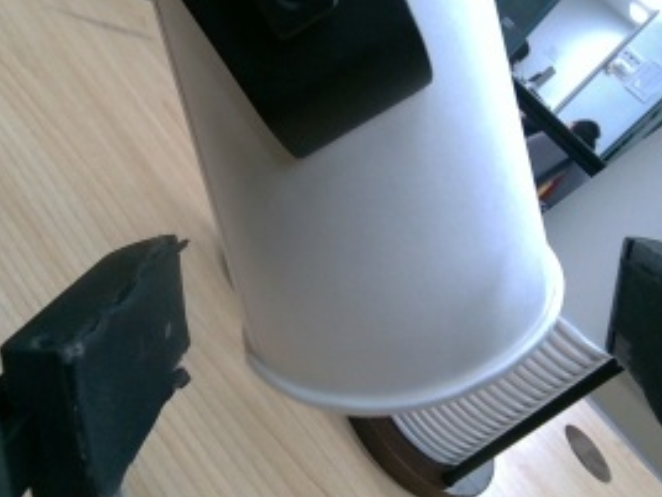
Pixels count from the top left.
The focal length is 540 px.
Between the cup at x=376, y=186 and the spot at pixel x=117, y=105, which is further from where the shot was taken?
The spot at pixel x=117, y=105
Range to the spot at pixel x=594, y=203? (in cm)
22.6 cm
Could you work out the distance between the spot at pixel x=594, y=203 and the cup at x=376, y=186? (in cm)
18.6 cm
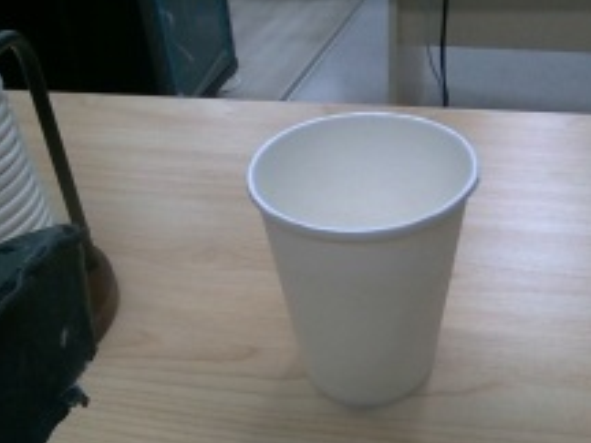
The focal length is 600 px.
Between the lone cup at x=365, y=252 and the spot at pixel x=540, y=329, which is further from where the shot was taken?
The spot at pixel x=540, y=329
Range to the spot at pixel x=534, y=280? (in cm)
27.1 cm
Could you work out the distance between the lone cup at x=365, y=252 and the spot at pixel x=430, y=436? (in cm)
8.5 cm
